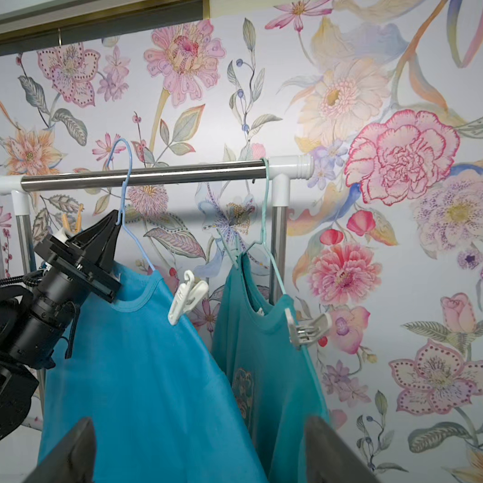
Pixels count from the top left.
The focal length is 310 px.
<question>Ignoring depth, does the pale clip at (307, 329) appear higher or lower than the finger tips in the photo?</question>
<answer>higher</answer>
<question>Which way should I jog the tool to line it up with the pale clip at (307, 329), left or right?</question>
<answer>right</answer>
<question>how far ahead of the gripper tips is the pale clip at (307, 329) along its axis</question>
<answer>around 5.9 in</answer>
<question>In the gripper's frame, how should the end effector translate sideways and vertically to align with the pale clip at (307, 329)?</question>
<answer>3.6 in right / 3.0 in down</answer>
